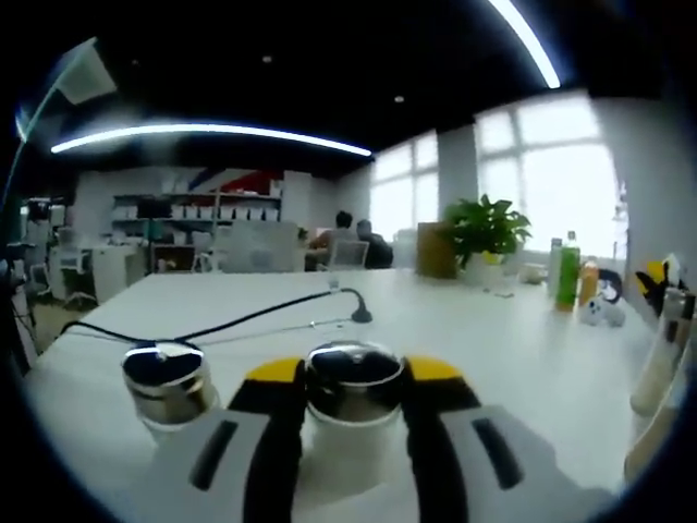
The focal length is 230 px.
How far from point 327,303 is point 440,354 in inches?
12.04

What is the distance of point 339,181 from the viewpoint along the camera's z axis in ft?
17.889

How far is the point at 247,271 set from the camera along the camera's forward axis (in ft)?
4.372

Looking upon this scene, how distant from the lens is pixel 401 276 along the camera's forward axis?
3.367 ft

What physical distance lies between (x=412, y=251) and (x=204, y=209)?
176.75 inches

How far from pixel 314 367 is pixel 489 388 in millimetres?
211

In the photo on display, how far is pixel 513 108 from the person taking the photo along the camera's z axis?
1.785 m

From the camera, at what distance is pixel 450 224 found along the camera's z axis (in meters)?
0.942

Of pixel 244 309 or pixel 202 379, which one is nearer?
pixel 202 379

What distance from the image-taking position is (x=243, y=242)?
1.332m

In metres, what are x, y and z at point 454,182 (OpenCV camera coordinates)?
(1.347, -1.004, 2.705)

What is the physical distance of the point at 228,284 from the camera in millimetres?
617

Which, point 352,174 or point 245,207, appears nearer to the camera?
point 245,207

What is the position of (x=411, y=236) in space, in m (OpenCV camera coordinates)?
(0.303, -0.111, 1.168)

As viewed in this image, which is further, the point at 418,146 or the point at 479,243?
the point at 418,146

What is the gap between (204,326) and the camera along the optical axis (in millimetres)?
307

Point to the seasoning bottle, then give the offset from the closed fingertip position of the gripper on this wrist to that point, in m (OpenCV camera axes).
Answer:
[352,409], offset (0.002, 0.017, -0.039)

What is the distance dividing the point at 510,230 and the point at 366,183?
4.031 meters
